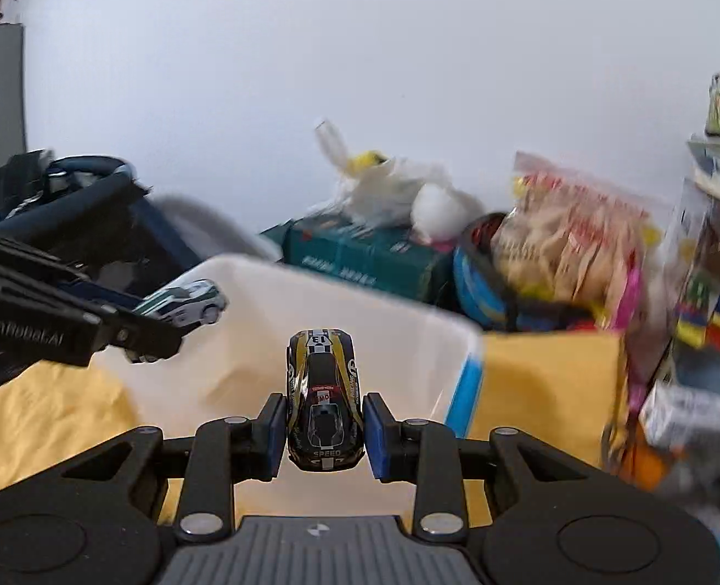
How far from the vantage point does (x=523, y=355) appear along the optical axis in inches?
15.94

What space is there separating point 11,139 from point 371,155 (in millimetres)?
2233

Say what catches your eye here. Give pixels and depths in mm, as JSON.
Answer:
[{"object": "black car", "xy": [325, 401], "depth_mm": 125}]

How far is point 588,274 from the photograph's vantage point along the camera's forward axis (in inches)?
17.08

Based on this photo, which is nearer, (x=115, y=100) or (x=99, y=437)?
(x=99, y=437)

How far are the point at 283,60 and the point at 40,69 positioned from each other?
62.10 inches

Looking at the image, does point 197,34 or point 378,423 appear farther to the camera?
point 197,34

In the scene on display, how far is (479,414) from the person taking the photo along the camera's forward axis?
1.240ft

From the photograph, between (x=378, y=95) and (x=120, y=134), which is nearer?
(x=378, y=95)

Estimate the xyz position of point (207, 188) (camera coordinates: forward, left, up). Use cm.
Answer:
(97.8, 38.6, 27.1)

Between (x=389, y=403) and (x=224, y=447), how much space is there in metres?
0.297

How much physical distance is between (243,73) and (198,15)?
23.4 centimetres

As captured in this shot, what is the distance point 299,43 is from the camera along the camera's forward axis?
0.688m

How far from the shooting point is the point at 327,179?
0.787 meters

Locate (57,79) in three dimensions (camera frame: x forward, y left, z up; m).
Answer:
(1.222, 1.267, 0.946)

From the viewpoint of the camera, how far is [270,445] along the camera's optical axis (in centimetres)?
9.3

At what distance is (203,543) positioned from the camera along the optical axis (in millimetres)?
50

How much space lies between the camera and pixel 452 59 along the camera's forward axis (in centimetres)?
57.2
